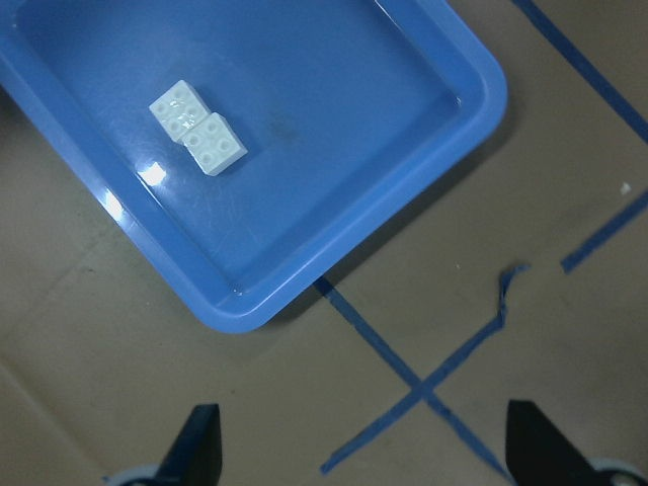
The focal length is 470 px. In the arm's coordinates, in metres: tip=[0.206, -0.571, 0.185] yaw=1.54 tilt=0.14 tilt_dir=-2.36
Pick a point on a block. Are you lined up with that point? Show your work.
Block: at (213, 142)
Where the gripper would land: (369, 322)
Error right in the picture ~ -0.107 m
Error up in the picture ~ 0.133 m
Picture right, in the arm's axes = (cos(yaw), sin(yaw)) = (cos(1.54), sin(1.54)) = (0.031, 1.000)
Picture up, in the arm's axes = (-sin(yaw), cos(yaw)) = (-1.000, 0.031)
Move = error right * picture right + error up * picture up = -0.107 * (0.031, 1.000) + 0.133 * (-1.000, 0.031) = (-0.136, -0.103) m
New position = tip + move = (0.206, -0.571) + (-0.136, -0.103) = (0.070, -0.674) m
Length of the move = sqrt((-0.136)**2 + (-0.103)**2) = 0.171 m
Lined up (within 0.02 m)? 0.171 >= 0.02, so no
